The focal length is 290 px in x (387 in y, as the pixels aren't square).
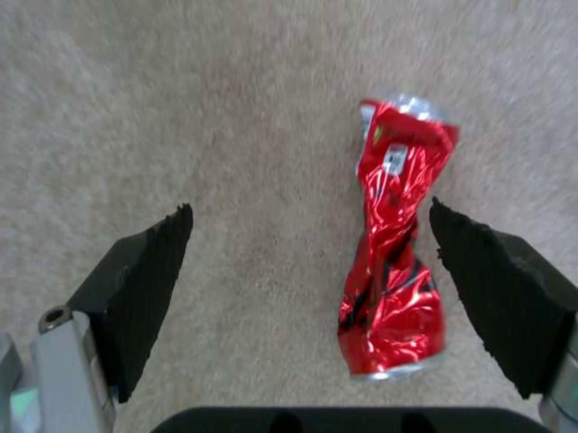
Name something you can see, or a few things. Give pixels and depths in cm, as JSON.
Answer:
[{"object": "can", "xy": [394, 254], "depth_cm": 14.2}]

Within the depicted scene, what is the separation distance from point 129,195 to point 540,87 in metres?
0.261

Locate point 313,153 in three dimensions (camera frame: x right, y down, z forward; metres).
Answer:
(0.016, -0.031, 0.184)

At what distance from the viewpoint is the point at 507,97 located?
0.172m

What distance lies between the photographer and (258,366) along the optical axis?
0.180m

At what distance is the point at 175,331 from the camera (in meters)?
0.189

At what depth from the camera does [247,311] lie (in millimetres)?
183

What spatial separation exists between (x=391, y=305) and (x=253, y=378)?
9.3cm

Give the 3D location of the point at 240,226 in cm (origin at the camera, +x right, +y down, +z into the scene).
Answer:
(-3.1, 0.4, 18.7)

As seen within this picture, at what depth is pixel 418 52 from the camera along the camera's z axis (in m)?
0.179

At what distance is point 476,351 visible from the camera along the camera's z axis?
166 millimetres

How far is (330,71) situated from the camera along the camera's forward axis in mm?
185

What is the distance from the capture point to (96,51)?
0.676ft

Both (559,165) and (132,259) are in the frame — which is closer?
(132,259)

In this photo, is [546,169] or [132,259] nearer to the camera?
[132,259]

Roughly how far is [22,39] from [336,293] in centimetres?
26.0
